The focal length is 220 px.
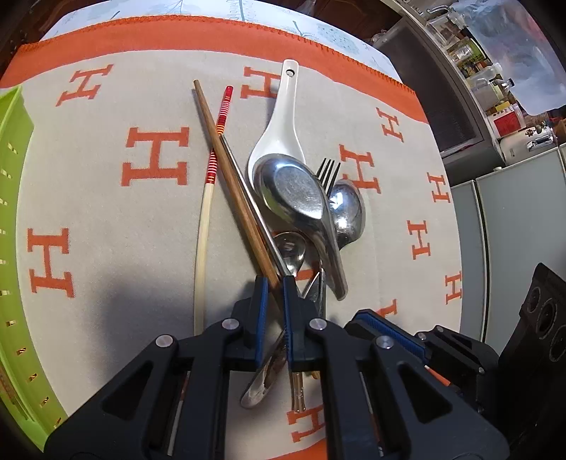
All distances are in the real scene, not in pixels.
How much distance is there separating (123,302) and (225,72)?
194mm

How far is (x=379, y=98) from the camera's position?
0.243 metres

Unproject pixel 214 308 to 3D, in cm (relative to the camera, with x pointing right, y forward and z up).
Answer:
(-3.8, 12.1, -5.2)

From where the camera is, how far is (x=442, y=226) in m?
0.246

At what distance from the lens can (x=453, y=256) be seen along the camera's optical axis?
0.249 meters

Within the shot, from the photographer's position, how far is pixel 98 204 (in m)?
0.103

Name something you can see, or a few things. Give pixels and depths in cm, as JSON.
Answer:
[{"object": "round spoon", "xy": [348, 208], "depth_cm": 16.5}, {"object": "small spoon", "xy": [292, 246], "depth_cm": 14.3}, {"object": "H-patterned cloth", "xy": [106, 219], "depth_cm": 10.4}, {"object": "red-striped chopstick", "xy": [212, 170], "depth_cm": 13.6}, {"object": "white ceramic spoon", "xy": [279, 116], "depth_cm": 15.0}, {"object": "metal chopstick", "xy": [243, 184], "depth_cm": 13.6}]

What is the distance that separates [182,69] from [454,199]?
0.720 meters

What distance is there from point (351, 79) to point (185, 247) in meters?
0.272

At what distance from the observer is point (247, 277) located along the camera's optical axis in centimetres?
13.3

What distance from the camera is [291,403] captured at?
12.3 centimetres

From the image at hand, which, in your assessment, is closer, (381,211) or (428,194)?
(381,211)

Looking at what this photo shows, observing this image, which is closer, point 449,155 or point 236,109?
point 236,109

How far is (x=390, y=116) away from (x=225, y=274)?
280 mm

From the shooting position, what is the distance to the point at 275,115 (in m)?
0.150

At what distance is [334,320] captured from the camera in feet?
0.496

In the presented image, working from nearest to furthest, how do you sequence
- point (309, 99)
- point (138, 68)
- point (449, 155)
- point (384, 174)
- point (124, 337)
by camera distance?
point (124, 337) < point (138, 68) < point (309, 99) < point (384, 174) < point (449, 155)

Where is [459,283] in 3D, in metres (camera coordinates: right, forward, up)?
(0.290, 0.246, -0.097)
